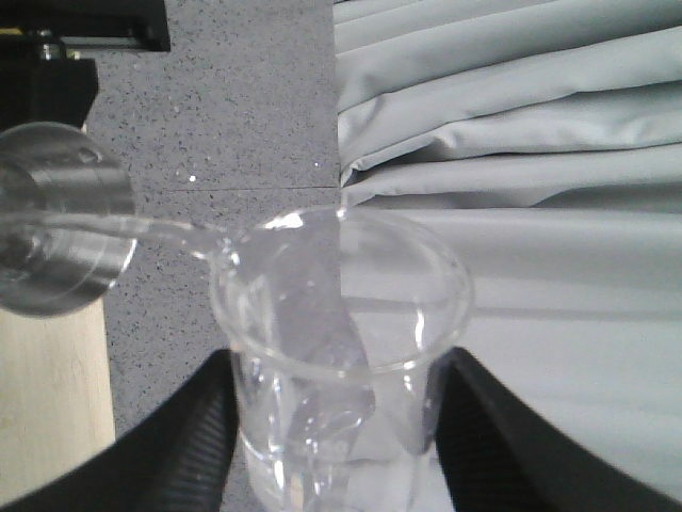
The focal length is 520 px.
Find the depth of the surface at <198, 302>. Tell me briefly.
Somewhere near 0.407 meters.
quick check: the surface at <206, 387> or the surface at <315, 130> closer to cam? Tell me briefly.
The surface at <206, 387>.
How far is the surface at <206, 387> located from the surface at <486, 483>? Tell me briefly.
approx 0.051 meters
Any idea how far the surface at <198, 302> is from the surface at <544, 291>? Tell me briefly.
0.342 meters
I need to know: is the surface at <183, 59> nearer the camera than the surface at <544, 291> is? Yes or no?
yes
